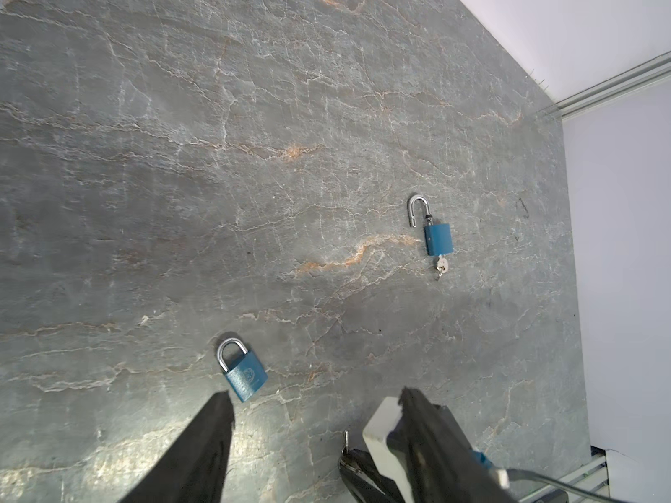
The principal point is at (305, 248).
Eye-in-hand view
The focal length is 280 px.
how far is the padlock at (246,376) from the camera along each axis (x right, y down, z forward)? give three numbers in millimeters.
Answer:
(-48, 88, 207)
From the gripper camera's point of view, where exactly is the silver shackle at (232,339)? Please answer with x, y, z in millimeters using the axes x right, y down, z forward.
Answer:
(-59, 64, 212)
